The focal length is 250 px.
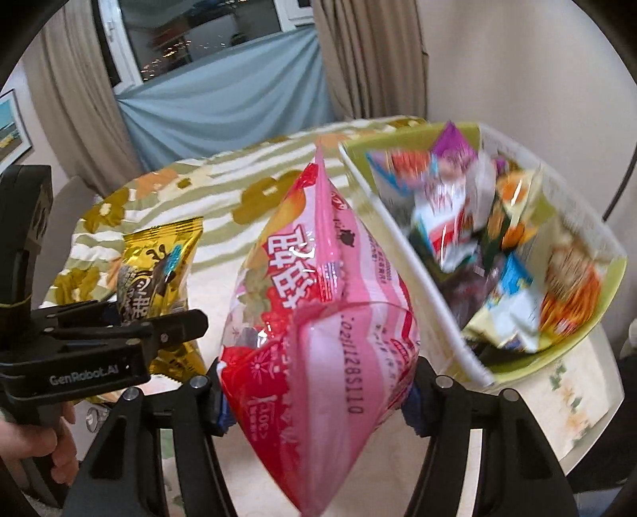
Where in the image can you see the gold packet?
(159, 259)

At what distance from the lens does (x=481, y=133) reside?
0.273 meters

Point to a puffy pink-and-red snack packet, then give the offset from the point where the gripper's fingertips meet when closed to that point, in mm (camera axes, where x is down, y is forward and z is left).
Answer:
(331, 318), offset (-23, -59, -2)

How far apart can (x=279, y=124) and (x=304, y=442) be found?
1.497 metres

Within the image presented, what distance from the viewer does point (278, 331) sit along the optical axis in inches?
2.71

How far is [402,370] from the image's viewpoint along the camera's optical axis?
0.071 metres

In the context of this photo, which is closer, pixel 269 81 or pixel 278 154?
pixel 278 154

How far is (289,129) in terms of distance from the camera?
126.4cm

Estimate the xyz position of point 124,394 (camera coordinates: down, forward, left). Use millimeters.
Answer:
(46, 61, 72)

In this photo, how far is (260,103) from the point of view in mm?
1112

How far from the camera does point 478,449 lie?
0.150 meters

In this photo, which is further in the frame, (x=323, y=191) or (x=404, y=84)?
(x=404, y=84)

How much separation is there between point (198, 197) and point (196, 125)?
2.268ft

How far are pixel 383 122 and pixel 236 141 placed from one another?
0.833m

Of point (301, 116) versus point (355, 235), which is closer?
point (355, 235)

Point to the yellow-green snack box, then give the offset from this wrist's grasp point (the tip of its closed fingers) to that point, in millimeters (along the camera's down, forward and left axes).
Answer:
(402, 255), offset (-48, 38, -59)

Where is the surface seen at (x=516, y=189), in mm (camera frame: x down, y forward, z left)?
(-86, 181, -206)

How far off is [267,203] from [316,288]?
681 mm

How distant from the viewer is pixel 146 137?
102.4 cm

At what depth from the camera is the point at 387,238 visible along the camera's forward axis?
0.191 metres
